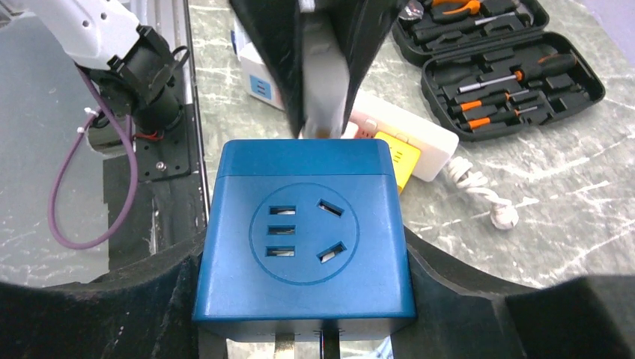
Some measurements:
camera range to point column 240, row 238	93 millimetres
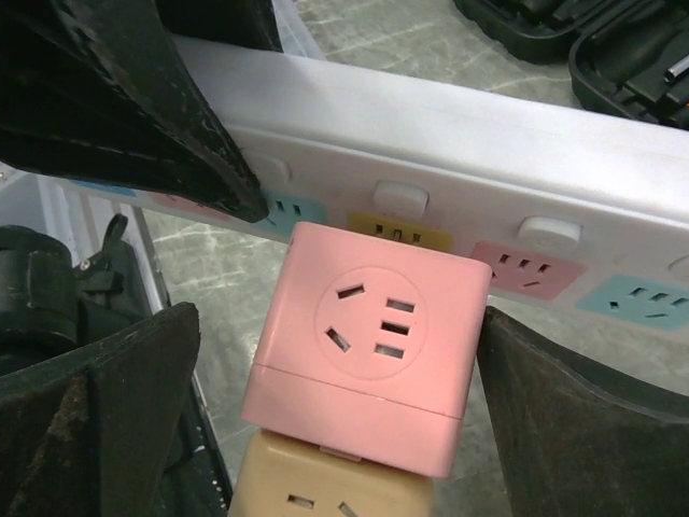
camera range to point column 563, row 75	353 millimetres
